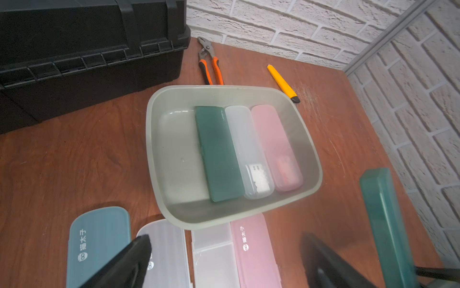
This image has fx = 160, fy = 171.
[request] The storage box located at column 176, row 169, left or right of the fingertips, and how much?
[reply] Laterally, the storage box located at column 176, row 169 lies away from the gripper tips by 10.0 centimetres to the left.
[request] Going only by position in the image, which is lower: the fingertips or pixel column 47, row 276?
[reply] In the image, pixel column 47, row 276 appears lower than the fingertips.
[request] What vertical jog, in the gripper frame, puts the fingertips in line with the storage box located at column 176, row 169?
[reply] For the arm to point straight at the storage box located at column 176, row 169, its up/down shift in the gripper's frame is 9.3 centimetres down.
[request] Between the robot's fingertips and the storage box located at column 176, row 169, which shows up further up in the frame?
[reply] The storage box located at column 176, row 169 is further up in the frame.
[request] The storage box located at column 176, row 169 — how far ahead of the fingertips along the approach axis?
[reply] Along where the gripper points, the separation between its tips and the storage box located at column 176, row 169 is 20.5 centimetres.
